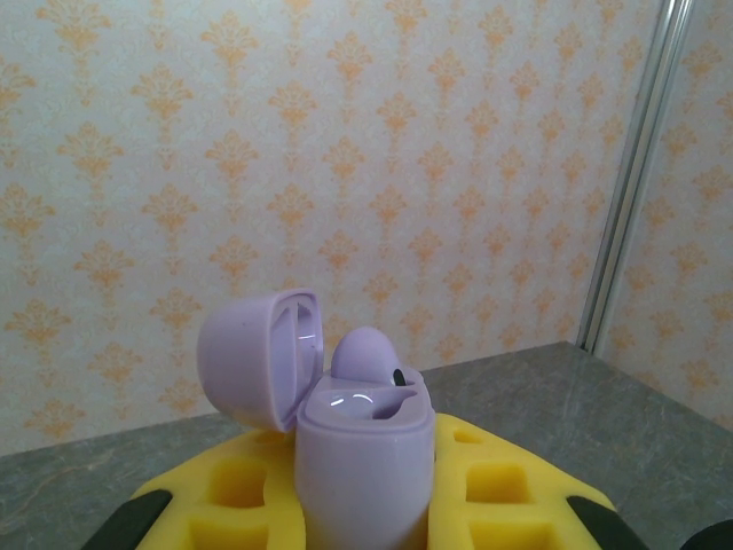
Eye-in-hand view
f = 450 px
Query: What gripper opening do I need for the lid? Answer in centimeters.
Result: 1.9 centimetres
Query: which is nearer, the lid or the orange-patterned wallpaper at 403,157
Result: The lid
